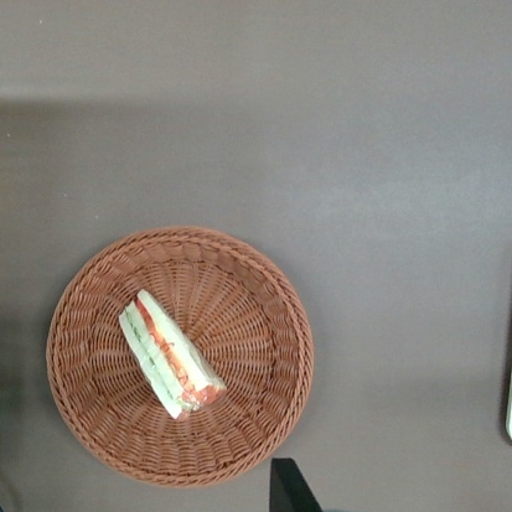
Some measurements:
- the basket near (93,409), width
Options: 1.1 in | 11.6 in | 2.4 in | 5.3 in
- 11.6 in
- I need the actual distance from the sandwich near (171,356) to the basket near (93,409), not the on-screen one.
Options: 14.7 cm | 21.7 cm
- 14.7 cm
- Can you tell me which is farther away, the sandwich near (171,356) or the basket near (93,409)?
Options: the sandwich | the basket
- the basket
